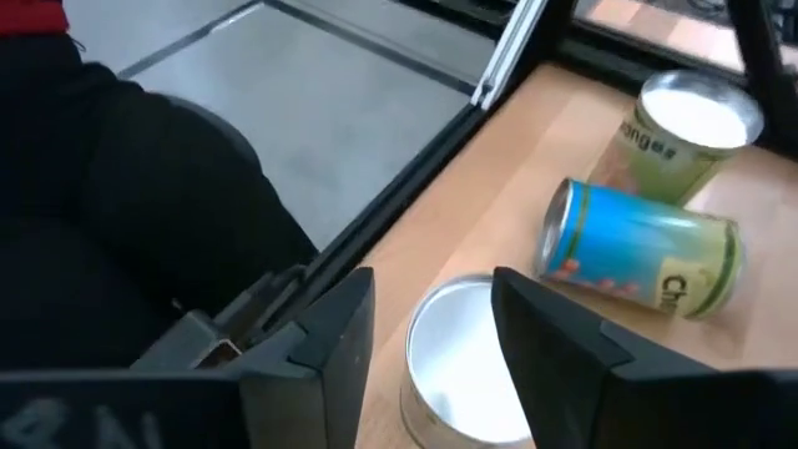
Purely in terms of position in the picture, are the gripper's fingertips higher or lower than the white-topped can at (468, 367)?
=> higher
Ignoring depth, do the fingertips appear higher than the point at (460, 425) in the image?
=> yes
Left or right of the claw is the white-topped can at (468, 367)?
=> right
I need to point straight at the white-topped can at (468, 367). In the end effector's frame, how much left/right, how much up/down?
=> 0.02 metres to the right / 0.05 metres down
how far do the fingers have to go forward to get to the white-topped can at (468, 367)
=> ~0.03 metres
